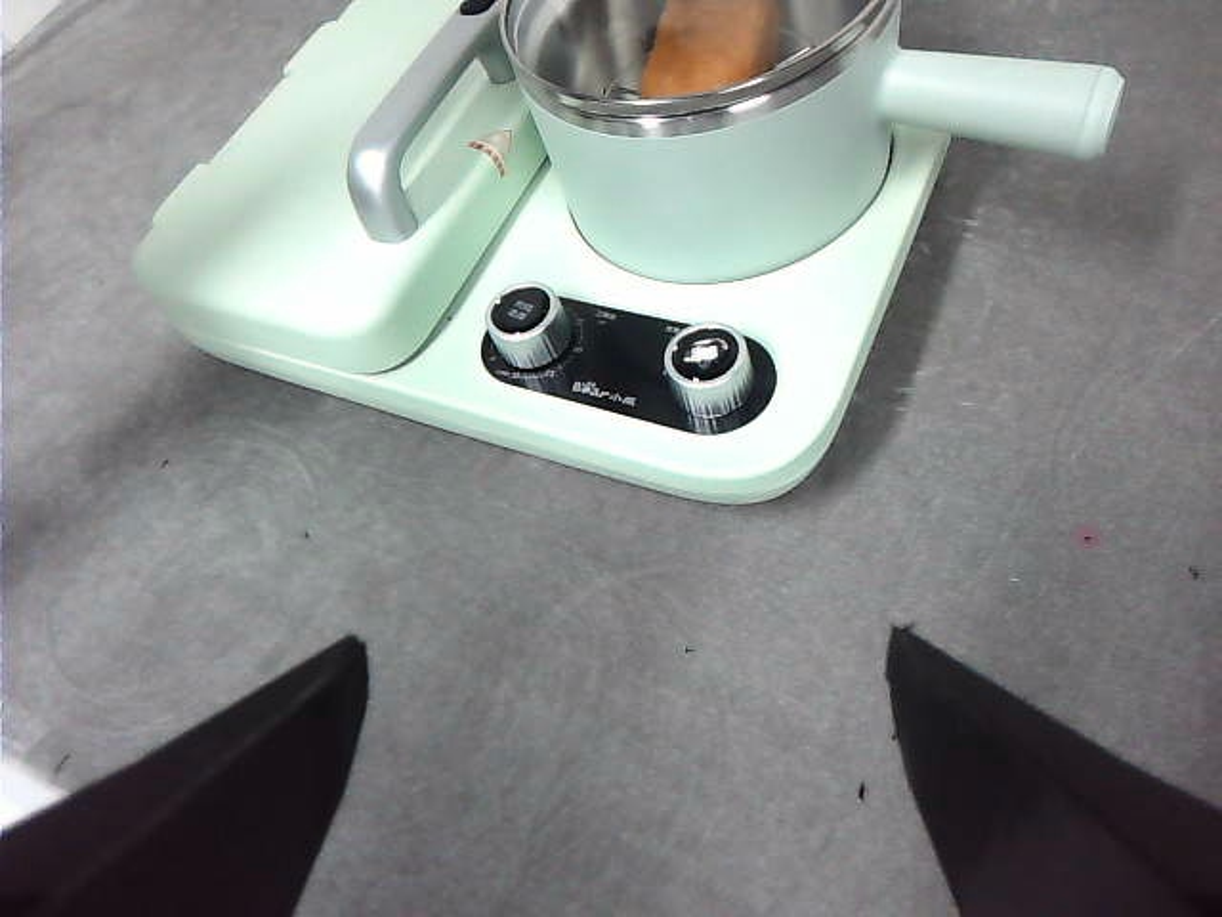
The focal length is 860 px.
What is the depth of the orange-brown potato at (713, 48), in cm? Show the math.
Real size: about 4.9 cm
Opposite edges: (653, 48), (778, 48)
Size in the image = 778 - 653 = 125 px
Distance from the camera = focal length * real size / size in the image = 860 * 4.9 / 125 = 33.7 cm
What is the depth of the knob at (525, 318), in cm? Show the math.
Real size: about 3.6 cm
Opposite edges: (511, 289), (547, 362)
Size in the image = sqrt((547 - 511)^2 + (362 - 289)^2) = 81 px
Distance from the camera = focal length * real size / size in the image = 860 * 3.6 / 81 = 38.2 cm
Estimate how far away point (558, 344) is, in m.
0.367
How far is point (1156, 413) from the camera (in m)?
0.357
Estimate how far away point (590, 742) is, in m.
0.339
